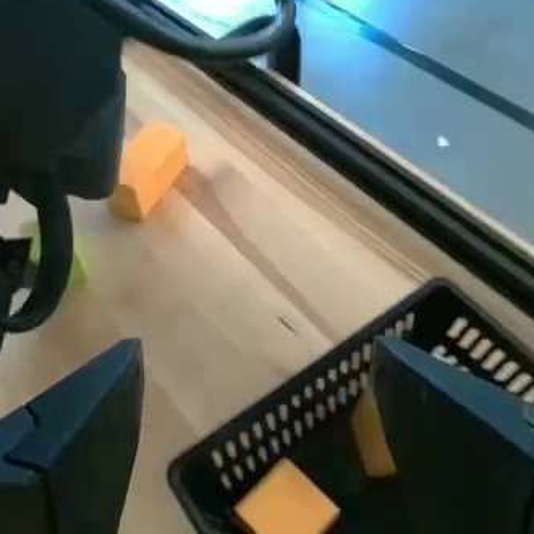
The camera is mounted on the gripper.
Q1. What direction, left or right, puts the gripper in line with the black basket at <335, 389>?
A1. right

Q2. With 70 mm more along my pointing direction, would I still be short of the black basket at <335, 389>? (Y/N)
A2. Y

